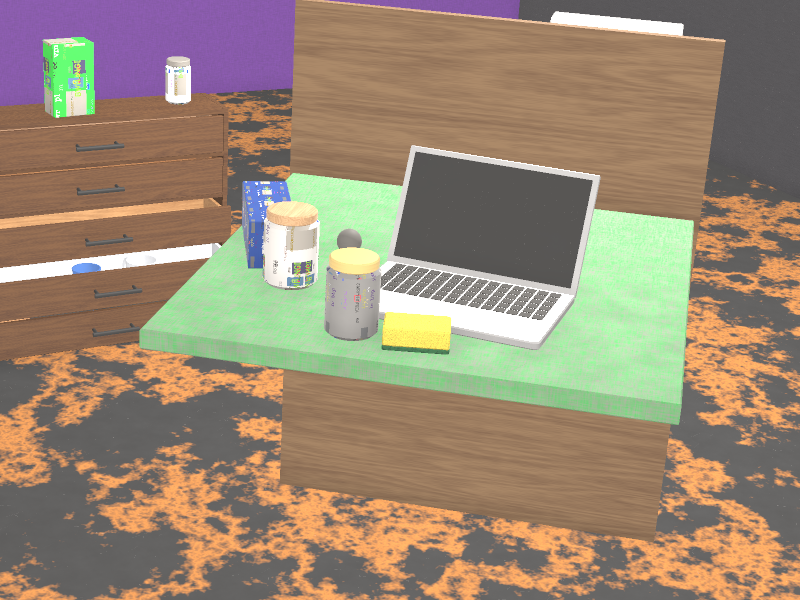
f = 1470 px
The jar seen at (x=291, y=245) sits 2.14 m from the camera.
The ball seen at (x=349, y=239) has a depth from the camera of 2.30 m.
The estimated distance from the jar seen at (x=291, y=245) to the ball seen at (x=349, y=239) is 0.18 m.
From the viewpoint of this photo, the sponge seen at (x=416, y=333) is 1.98 m away.
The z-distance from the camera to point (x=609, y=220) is 2.56 m.
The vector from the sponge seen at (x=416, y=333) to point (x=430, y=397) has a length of 0.88 m.
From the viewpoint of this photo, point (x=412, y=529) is 2.84 m away.
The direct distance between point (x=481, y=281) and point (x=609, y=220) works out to 0.44 m.
